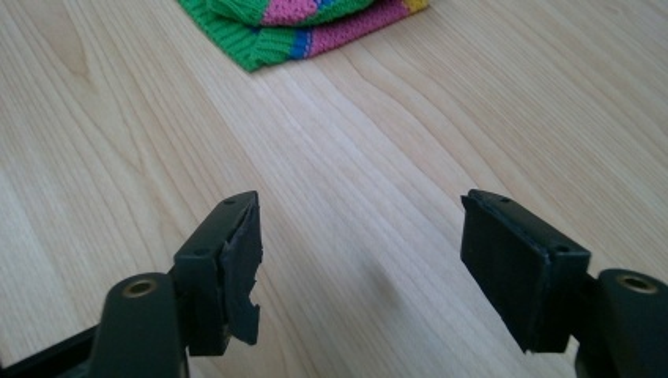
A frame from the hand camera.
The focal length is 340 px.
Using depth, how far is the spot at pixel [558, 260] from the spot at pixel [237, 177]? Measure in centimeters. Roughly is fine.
11cm
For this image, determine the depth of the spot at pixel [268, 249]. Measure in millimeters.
129mm
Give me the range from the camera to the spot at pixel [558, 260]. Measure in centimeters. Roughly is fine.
6cm
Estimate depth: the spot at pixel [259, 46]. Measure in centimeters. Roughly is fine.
16cm
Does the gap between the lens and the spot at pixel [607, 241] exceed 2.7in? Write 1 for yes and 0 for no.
1
